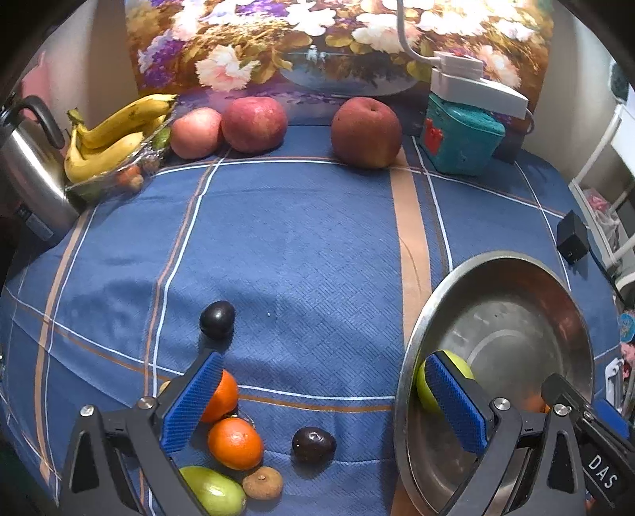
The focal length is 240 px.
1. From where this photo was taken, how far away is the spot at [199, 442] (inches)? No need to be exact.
5 in
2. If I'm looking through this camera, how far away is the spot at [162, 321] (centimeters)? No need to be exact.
16 cm
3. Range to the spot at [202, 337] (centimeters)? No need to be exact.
16 cm
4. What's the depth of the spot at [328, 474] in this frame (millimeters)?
122 mm
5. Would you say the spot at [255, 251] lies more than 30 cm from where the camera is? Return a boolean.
false
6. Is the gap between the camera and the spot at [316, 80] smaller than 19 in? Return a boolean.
true
